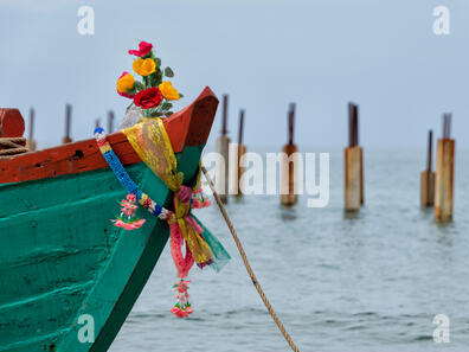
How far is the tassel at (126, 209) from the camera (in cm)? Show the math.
Edges: (129, 193), (129, 230)
Real size ≈ 21.9 cm
Size in pixels = 230 - 193 = 37 px
Focal length ≈ 1760 px
Depth = focal length * real size / size in pixels = 1760 * 21.9 / 37 = 1041.7 cm
